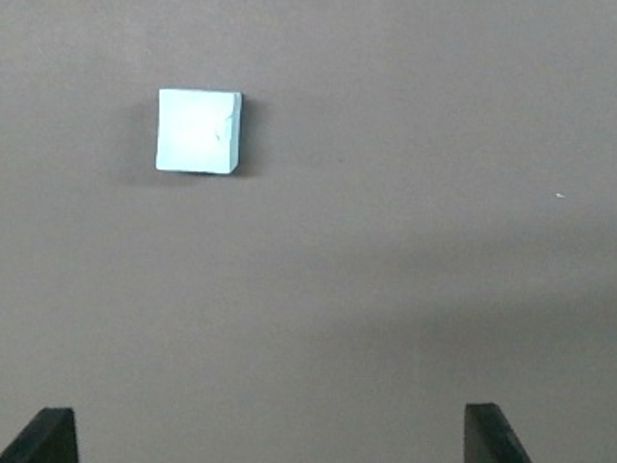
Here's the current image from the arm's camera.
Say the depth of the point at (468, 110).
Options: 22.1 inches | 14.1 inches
22.1 inches
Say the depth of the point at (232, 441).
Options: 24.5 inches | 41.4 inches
24.5 inches
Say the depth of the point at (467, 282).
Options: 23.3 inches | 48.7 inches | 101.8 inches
23.3 inches
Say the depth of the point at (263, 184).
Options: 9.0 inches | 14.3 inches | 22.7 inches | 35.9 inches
22.7 inches
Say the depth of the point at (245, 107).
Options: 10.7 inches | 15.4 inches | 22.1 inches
22.1 inches
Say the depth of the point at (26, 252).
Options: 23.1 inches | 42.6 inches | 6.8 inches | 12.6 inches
23.1 inches
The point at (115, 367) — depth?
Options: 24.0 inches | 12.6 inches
24.0 inches
